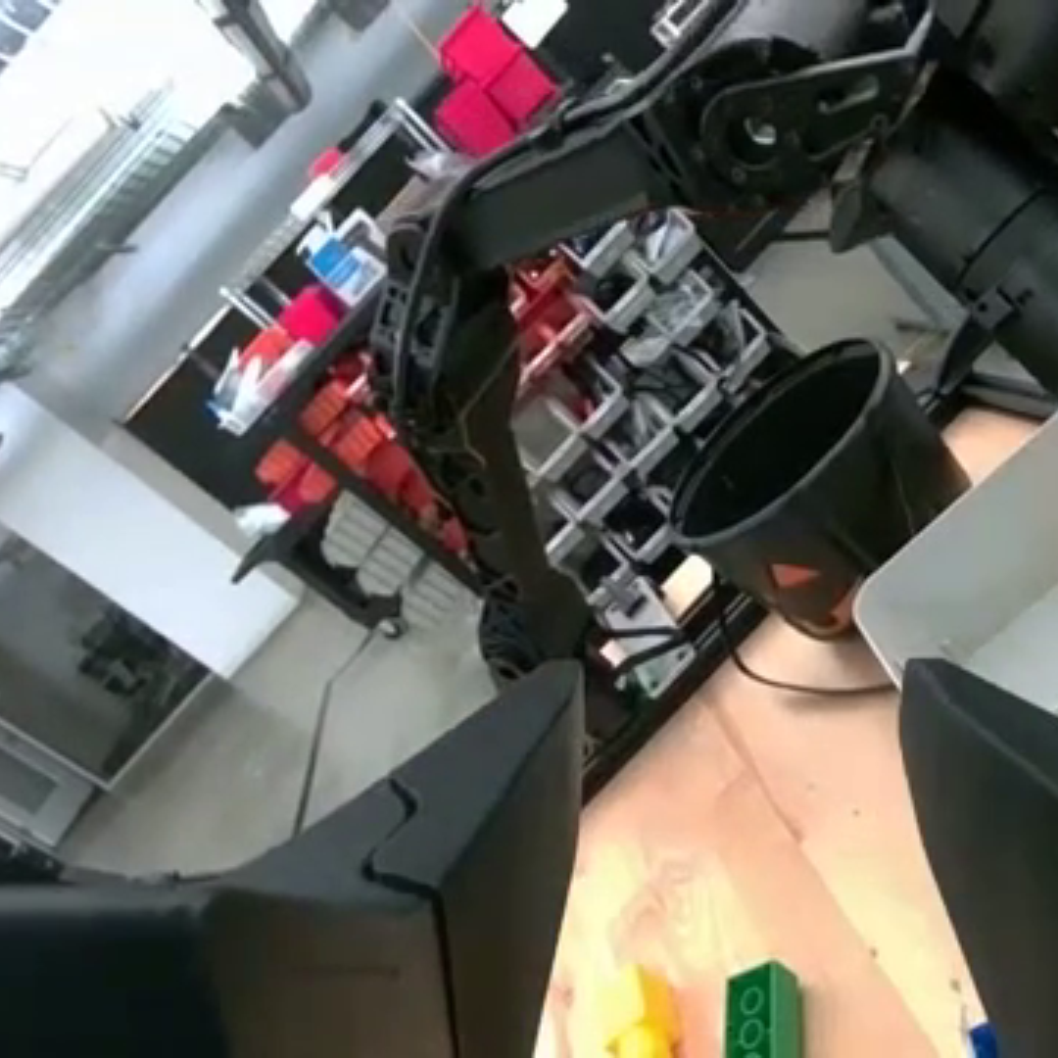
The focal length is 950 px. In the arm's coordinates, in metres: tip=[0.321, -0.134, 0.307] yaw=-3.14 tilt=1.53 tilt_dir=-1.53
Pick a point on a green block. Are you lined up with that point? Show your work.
Green block: at (765, 988)
Going straight down, the gripper lands: below the picture
Error right in the picture ≈ -0.188 m
Error up in the picture ≈ 0.241 m
Picture right, in the arm's axes = (cos(yaw), sin(yaw)) = (cos(-3.14), sin(-3.14)) = (-1.000, -0.002)
Picture up, in the arm's axes = (-sin(yaw), cos(yaw)) = (0.002, -1.000)
Move = error right × picture right + error up × picture up = -0.188 × (-1.000, -0.002) + 0.241 × (0.002, -1.000) = (0.188, -0.241) m
Goal = tip + move = (0.321, -0.134) + (0.188, -0.241) = (0.509, -0.375) m
Length of the move = √(0.188² + (-0.241)²) = 0.306 m
Lined up (within 0.02 m)? 0.306 ≥ 0.02, so no
